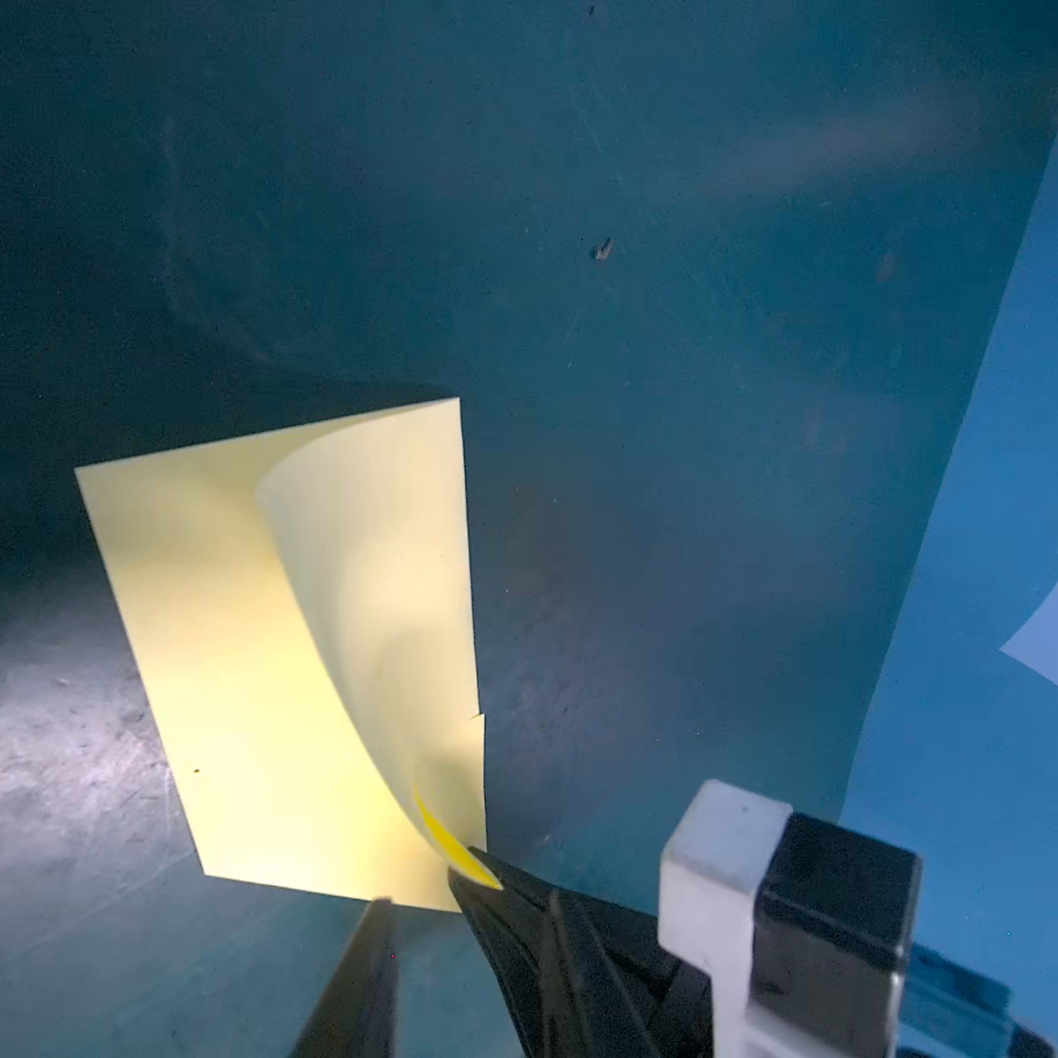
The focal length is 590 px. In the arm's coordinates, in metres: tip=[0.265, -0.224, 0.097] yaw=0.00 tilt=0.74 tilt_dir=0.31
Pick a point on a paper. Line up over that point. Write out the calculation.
Paper: pixel (331, 707)
Going straight down, the gripper lands at: (250, 694)
Gap right in the picture ≈ 0.022 m
Gap up in the picture ≈ -0.011 m
Picture right, in the arm's axes = (cos(yaw), sin(yaw)) = (cos(0.00), sin(0.00)) = (1.000, 0.000)
Picture up, in the arm's axes = (-sin(yaw), cos(yaw)) = (0.000, 1.000)
Move = gap right × picture right + gap up × picture up = 0.022 × (1.000, 0.000) + (-0.011) × (0.000, 1.000) = (0.022, -0.011) m
New position = tip + move = (0.265, -0.224) + (0.022, -0.011) = (0.287, -0.235) m
Length of the move = √(0.022² + (-0.011)²) = 0.025 m
Lined up before the move (within 0.02 m)? 0.025 ≥ 0.02, so no
